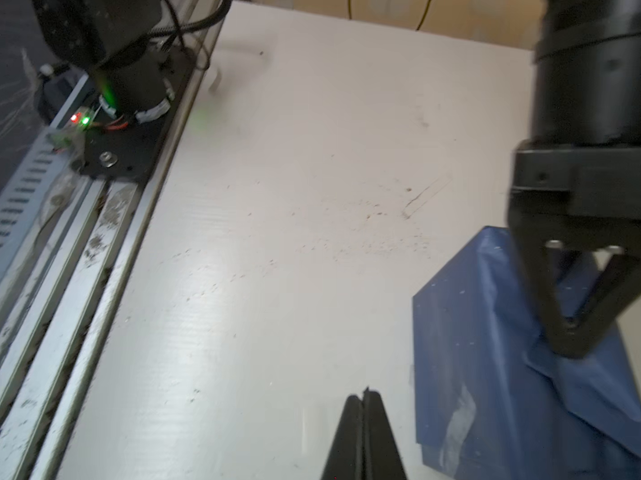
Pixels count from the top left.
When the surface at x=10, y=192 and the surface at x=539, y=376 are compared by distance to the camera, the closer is the surface at x=539, y=376.
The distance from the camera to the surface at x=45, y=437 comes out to 25.0 centimeters.
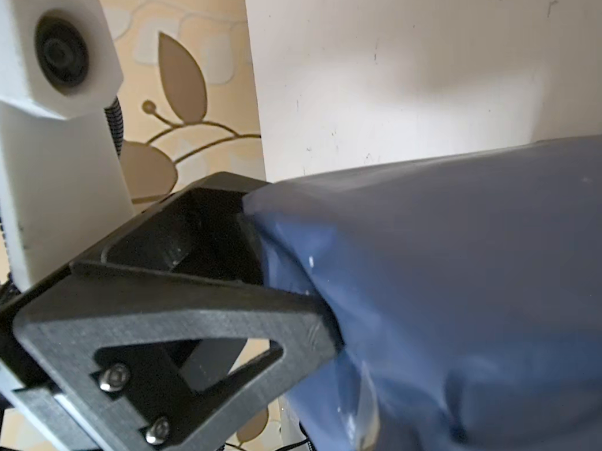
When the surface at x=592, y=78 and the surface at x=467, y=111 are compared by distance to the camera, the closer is the surface at x=592, y=78.
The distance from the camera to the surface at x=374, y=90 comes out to 27.7 centimeters.
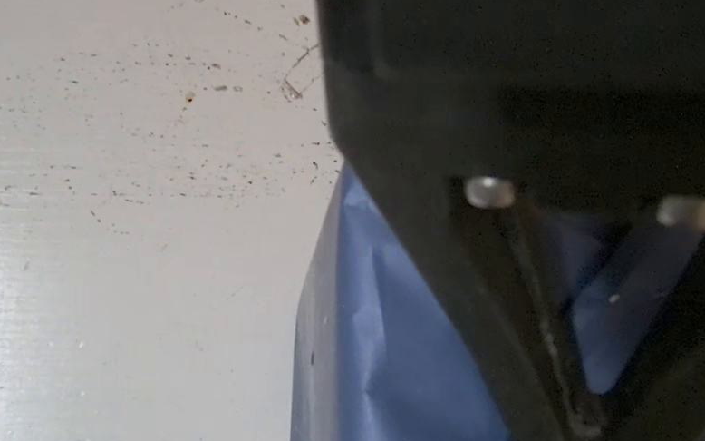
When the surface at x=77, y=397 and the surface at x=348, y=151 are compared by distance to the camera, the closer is the surface at x=348, y=151.
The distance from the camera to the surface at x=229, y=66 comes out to 27.7 centimeters.
